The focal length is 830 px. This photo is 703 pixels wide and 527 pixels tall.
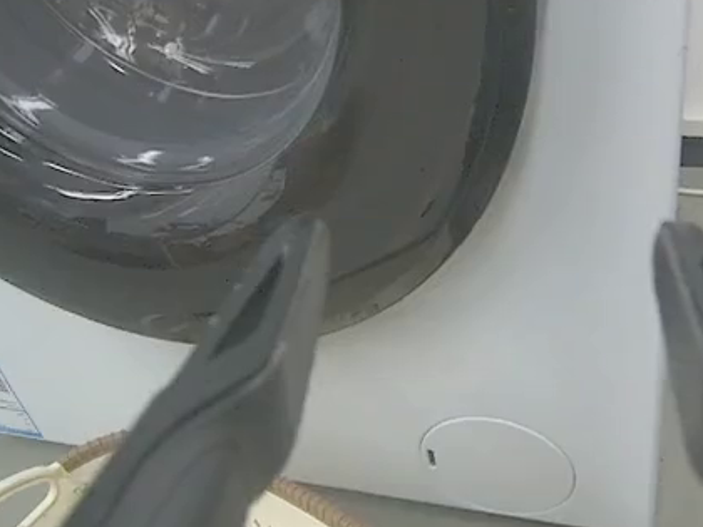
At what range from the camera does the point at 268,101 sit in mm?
479

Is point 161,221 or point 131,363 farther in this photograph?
point 131,363

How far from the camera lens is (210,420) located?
0.277 ft

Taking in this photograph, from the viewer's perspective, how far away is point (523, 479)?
0.597 metres

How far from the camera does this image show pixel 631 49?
0.358m

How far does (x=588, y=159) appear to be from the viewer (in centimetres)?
40.5

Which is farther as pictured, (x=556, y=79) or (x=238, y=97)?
(x=238, y=97)

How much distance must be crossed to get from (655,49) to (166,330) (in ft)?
1.103

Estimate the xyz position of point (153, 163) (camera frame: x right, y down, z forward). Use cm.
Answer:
(-12.3, -6.4, 52.8)

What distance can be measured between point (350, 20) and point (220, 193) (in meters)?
0.146

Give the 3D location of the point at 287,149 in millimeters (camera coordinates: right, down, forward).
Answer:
(-34, -61, 437)

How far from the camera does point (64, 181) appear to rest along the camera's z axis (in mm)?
530

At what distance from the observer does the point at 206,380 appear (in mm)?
89

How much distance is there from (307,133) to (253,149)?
0.216ft

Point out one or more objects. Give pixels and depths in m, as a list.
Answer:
- washing machine (608, 102): 0.381 m

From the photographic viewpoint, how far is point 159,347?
635mm

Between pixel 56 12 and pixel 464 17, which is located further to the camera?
pixel 56 12

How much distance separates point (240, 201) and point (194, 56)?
0.321 feet
